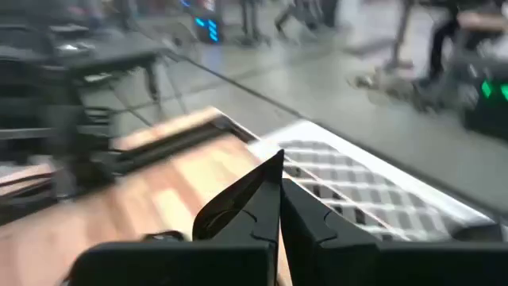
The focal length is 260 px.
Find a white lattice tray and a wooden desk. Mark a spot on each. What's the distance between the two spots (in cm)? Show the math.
White lattice tray: at (358, 187), depth ≈ 34.8 cm
Wooden desk: at (159, 198), depth ≈ 54.2 cm
Difference in the image plane ≈ 34.3 cm
Depth difference = 54.2 − 34.8 = 19.4 cm
Total distance = √(difference in the image plane² + depth difference²) = √(34.3² + 19.4²) = 39.4 cm
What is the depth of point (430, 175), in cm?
182.6
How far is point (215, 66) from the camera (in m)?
3.92
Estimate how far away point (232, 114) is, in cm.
264.9
